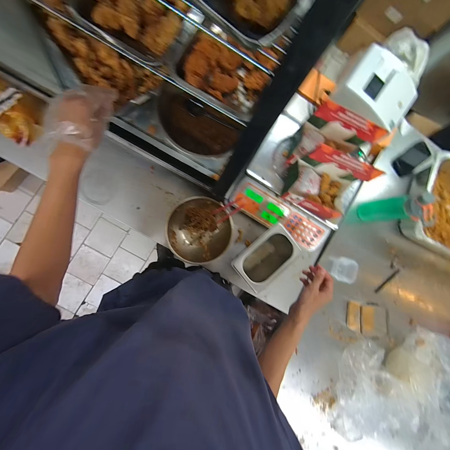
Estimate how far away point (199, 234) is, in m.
0.622
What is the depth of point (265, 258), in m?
0.585
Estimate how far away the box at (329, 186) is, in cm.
57.6
